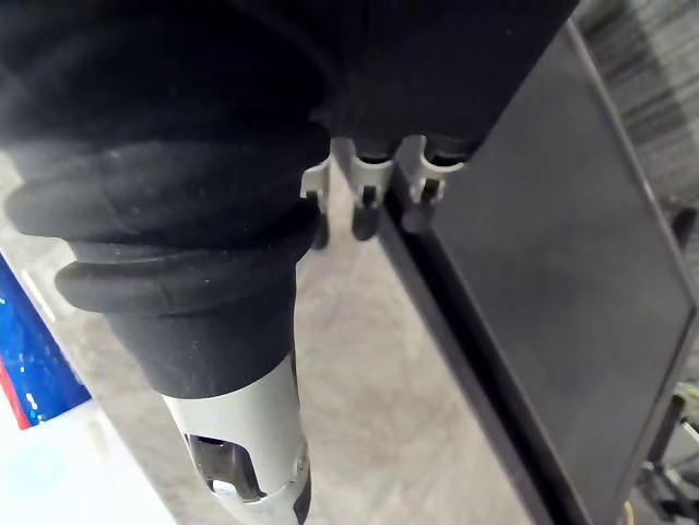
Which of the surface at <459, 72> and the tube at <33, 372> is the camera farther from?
The tube at <33, 372> is the farther one.

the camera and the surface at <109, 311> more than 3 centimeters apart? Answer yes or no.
Yes

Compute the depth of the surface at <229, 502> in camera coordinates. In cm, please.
Somewhere near 7.9 centimeters.

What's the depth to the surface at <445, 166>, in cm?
Looks like 12.6 centimeters.

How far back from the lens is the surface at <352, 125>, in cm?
Close to 8.4 centimeters.

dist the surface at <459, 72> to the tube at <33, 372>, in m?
Around 0.591 meters, point to point.

